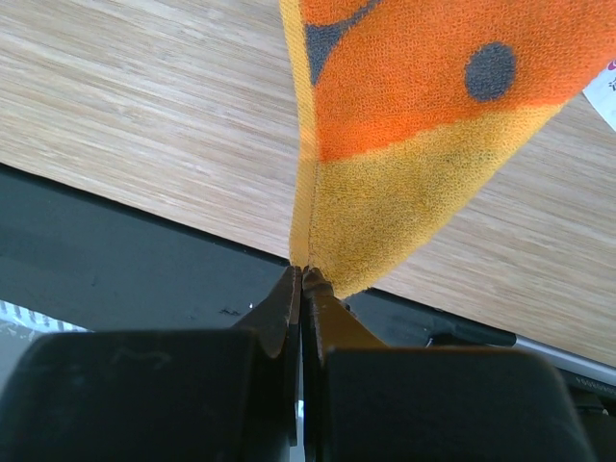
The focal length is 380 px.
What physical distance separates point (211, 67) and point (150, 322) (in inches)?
6.77

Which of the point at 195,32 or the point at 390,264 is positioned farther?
the point at 390,264

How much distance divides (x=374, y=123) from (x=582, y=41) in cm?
8.1

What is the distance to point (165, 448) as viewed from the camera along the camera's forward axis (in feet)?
0.094

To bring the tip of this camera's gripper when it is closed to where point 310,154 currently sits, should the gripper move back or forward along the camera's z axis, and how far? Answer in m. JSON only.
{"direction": "forward", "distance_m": 0.030}

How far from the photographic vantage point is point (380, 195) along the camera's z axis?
0.178m

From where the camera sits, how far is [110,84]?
179mm

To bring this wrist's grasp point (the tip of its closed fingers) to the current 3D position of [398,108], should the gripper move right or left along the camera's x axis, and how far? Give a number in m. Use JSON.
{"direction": "right", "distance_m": 0.041}

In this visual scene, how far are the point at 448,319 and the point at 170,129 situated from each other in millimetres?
181

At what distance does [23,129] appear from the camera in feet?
0.655

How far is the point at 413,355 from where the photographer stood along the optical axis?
0.033 meters

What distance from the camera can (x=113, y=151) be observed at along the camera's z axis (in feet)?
0.648

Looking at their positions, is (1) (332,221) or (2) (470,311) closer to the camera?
(1) (332,221)

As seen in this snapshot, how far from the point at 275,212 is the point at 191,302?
3.48 inches

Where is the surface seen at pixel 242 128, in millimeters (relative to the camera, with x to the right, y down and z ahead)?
(-32, -49, 180)

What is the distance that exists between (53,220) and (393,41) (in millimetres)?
213

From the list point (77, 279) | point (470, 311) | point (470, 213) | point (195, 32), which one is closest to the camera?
point (195, 32)

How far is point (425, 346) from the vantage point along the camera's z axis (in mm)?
34

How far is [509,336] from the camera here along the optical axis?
8.40 inches

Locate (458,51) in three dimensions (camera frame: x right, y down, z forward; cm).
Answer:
(5.9, -7.1, 14.7)

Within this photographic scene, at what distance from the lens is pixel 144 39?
0.547ft

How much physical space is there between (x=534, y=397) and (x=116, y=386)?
35mm

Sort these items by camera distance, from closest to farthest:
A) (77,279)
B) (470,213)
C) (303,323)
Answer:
(303,323) → (470,213) → (77,279)

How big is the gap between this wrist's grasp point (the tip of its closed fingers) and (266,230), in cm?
6.3

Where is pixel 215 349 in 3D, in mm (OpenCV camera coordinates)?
(-8, 11, 34)

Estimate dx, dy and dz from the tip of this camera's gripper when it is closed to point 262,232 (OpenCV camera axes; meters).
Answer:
(-0.023, -0.017, 0.058)

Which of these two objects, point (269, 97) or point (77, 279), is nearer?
point (269, 97)
